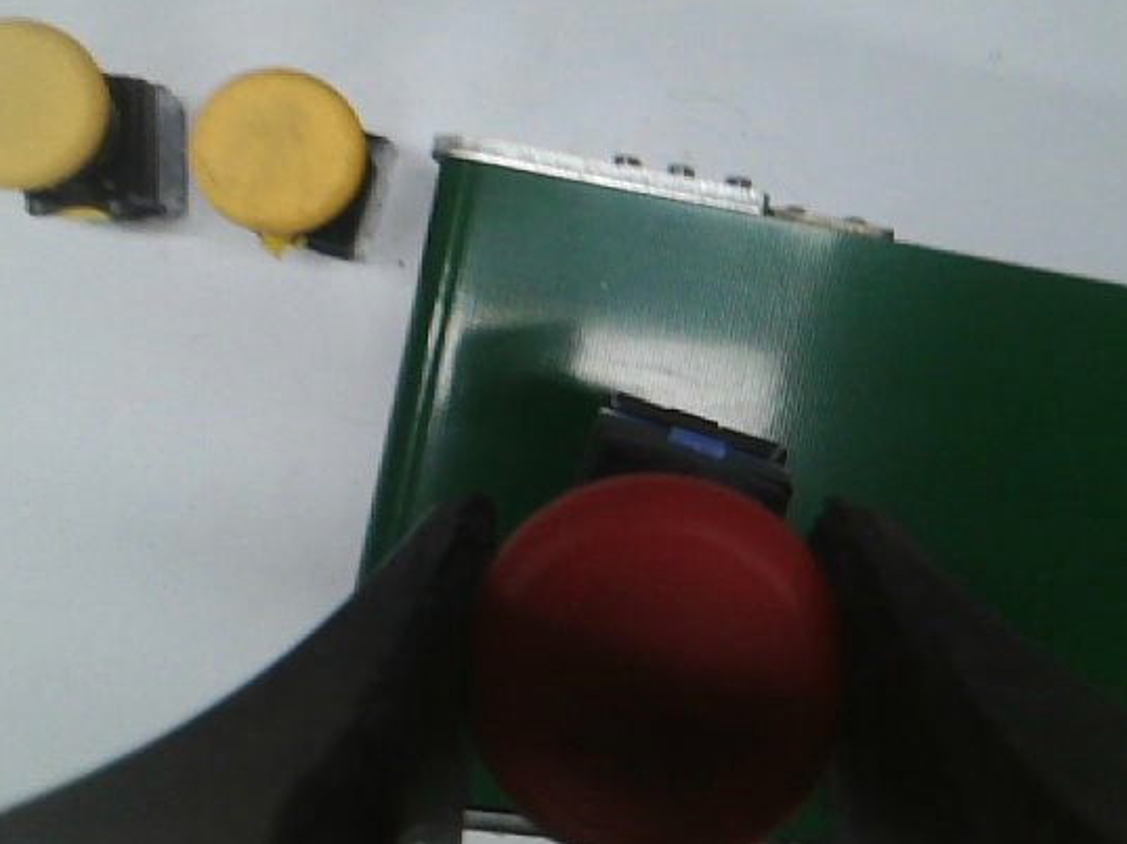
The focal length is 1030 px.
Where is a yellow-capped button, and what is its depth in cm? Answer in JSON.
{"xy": [43, 85], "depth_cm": 22.3}
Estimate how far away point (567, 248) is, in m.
0.242
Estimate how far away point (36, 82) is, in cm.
22.3
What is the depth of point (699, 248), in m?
0.247
